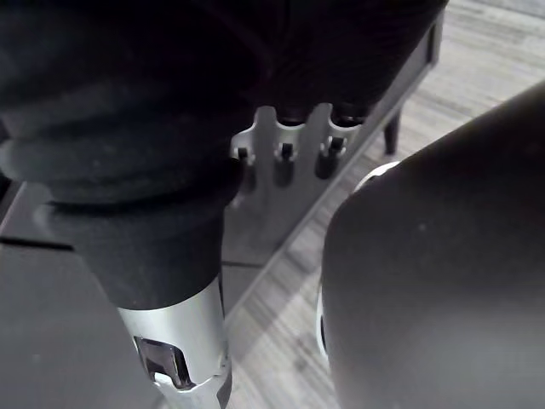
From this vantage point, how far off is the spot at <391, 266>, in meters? 0.087
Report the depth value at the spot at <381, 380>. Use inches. 3.5
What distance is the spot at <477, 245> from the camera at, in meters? 0.069
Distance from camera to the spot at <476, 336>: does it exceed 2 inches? yes
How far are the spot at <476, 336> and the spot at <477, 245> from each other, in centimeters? 2.3
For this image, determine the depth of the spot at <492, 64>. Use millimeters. 529
